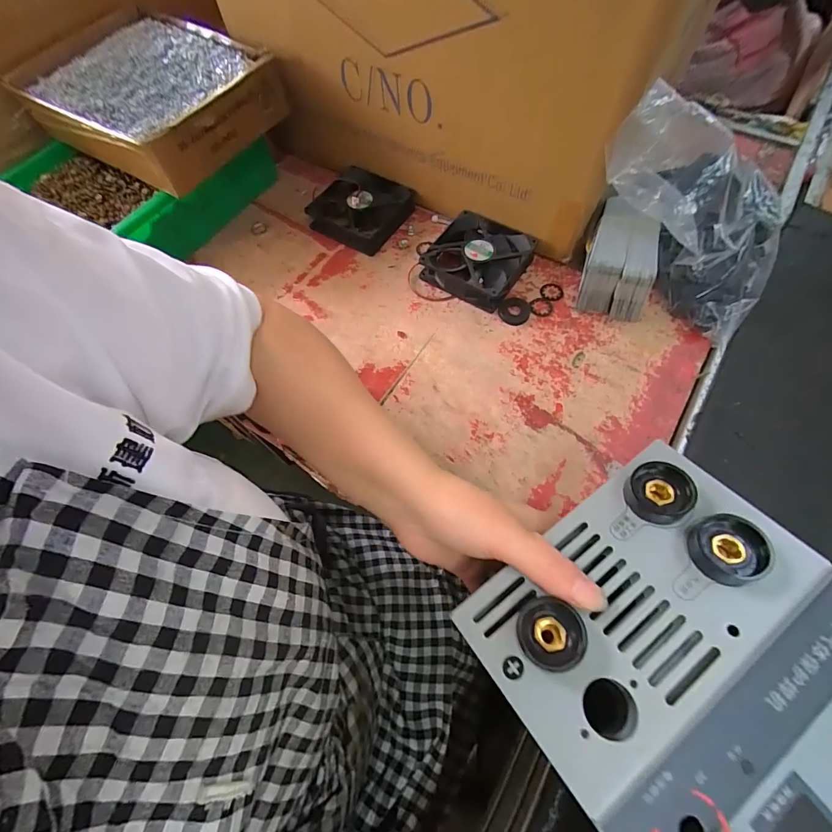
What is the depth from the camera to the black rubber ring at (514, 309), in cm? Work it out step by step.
Edge pixels: (497, 311), (531, 311)
True size across the line of sight ≈ 3.5 cm
Size in pixels = 531 − 497 = 34 px
Focal length ≈ 400 px
Distance = focal length × true size ÷ size in pixels = 400 × 3.5 ÷ 34 = 41.2 cm
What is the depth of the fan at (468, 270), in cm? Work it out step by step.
Edge pixels: (436, 238), (518, 279)
True size across the line of sight ≈ 9.7 cm
Size in pixels = √((518 − 436)² + (279 − 238)²) = 92 px
Distance = focal length × true size ÷ size in pixels = 400 × 9.7 ÷ 92 = 42.2 cm
